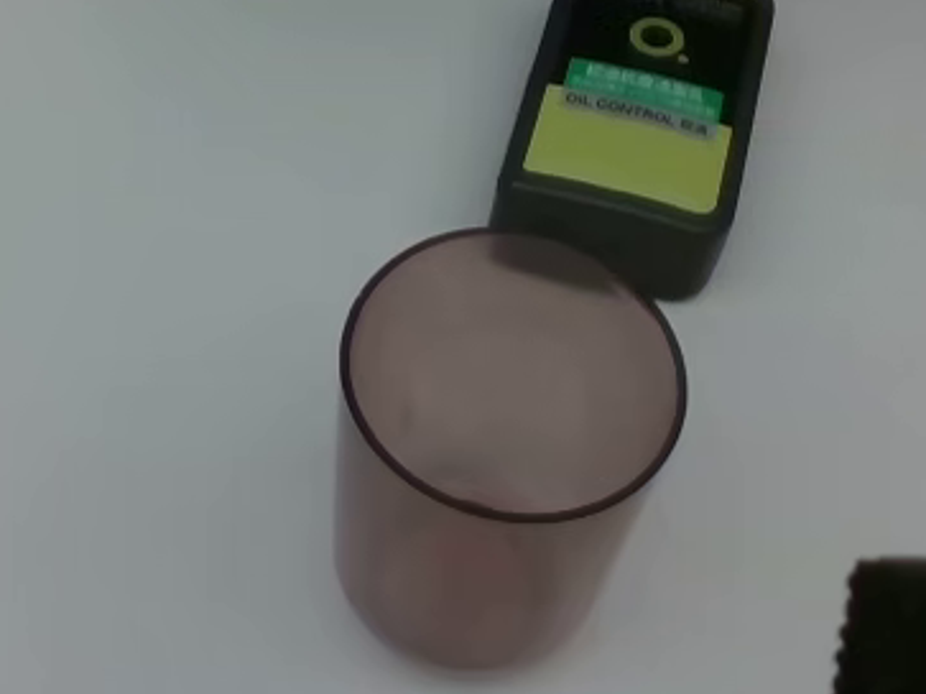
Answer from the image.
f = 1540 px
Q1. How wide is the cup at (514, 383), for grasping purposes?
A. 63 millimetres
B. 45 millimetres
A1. A

